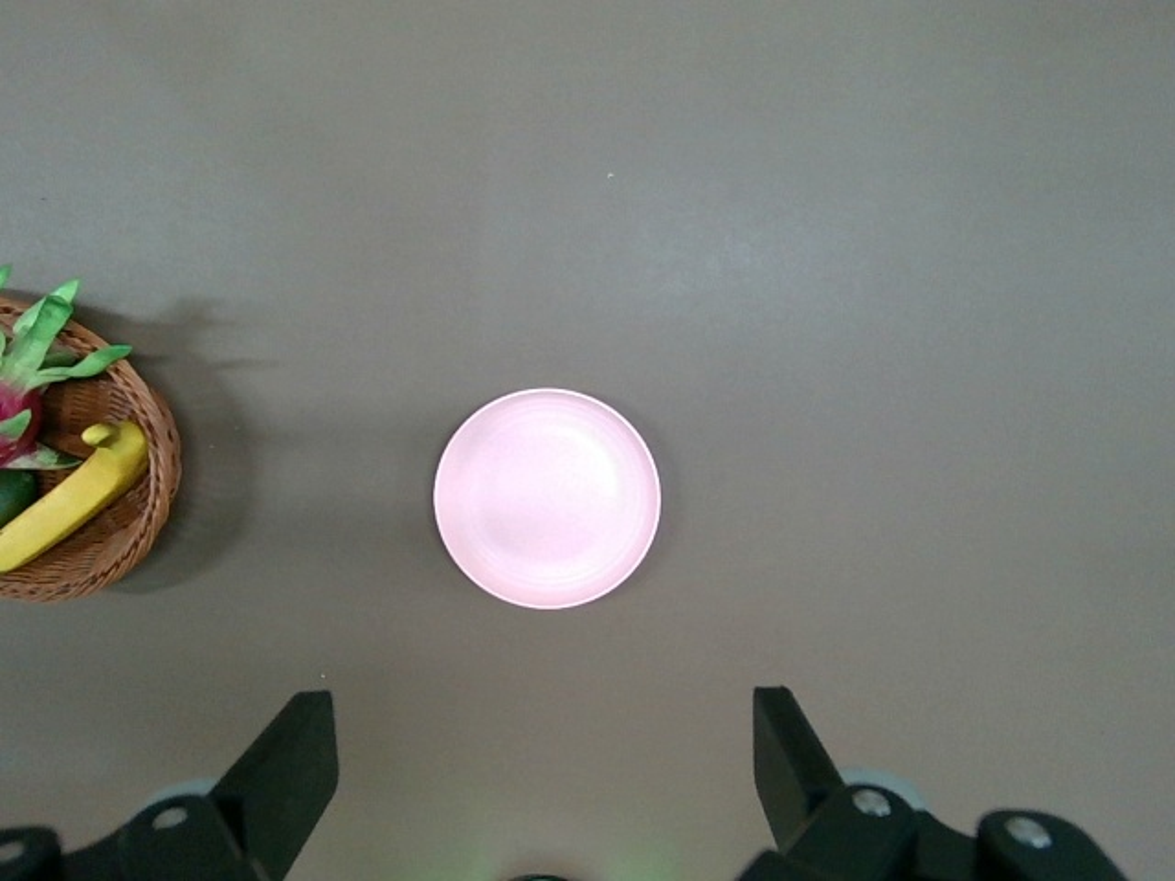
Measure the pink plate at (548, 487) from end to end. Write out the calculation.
Real size: about 19.8 cm
Edges: (434, 499), (660, 499)
Size in pixels = 660 - 434 = 226 px
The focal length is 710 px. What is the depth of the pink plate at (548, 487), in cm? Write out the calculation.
Distance = focal length * real size / size in pixels = 710 * 19.8 / 226 = 62.2 cm
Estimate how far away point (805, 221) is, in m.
0.607
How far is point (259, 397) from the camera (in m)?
0.631
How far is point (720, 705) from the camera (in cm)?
67.5
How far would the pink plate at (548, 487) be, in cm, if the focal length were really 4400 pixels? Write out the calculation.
Distance = focal length * real size / size in pixels = 4400 * 19.8 / 226 = 385.5 cm
